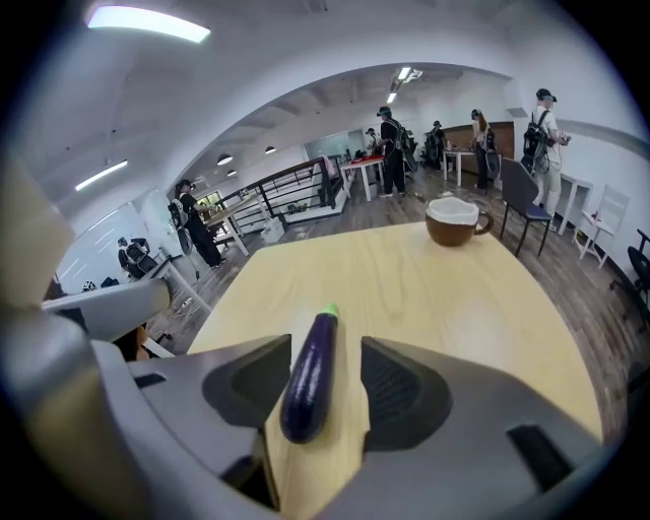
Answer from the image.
<question>Could you tell me how far apart pixel (437,318) and pixel (355,388) really are?
1: 6 centimetres
2: 13 centimetres</question>
<answer>2: 13 centimetres</answer>
<question>How far is pixel (263,328) located from pixel (453,328)?
1: 17 centimetres
2: 26 centimetres
3: 41 centimetres</question>
<answer>2: 26 centimetres</answer>
<question>is pixel (355,388) behind pixel (437,318) depth-wise
1: No
2: Yes</question>
<answer>1: No</answer>
<question>What is the distance between the camera and pixel (464,250)?
1: 3 centimetres
2: 6 centimetres
3: 23 centimetres
4: 12 centimetres</question>
<answer>3: 23 centimetres</answer>
